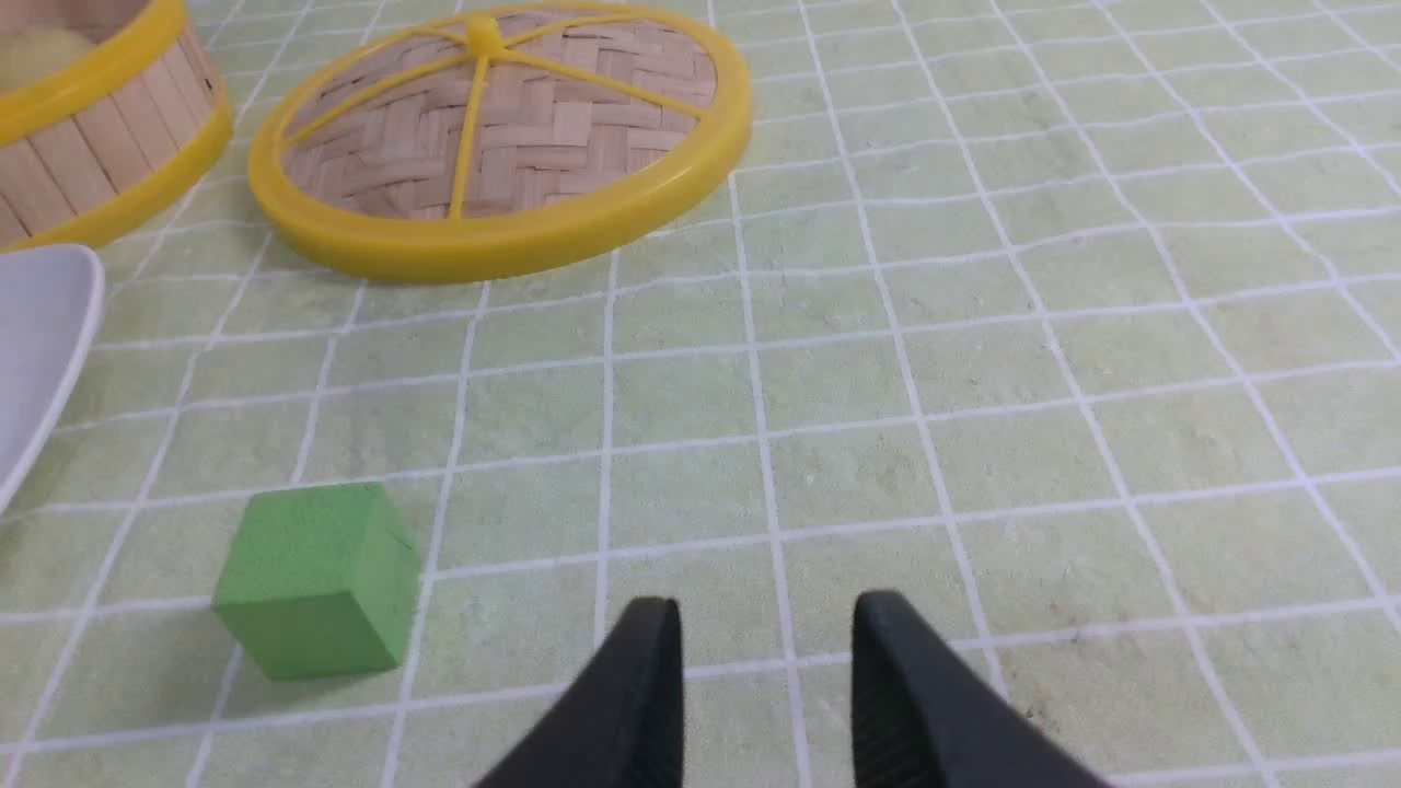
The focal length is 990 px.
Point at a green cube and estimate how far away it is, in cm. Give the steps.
Pixel: (317, 580)
Opposite edges: (214, 591), (420, 574)
Size in pixels = √((420 - 214)² + (591 - 574)²) = 207 px
Physical size ≈ 5.2 cm
Distance = focal length × physical size / size in pixels = 990 × 5.2 / 207 = 24.9 cm
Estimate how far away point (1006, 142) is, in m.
0.413
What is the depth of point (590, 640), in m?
0.257
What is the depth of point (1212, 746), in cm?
22.0
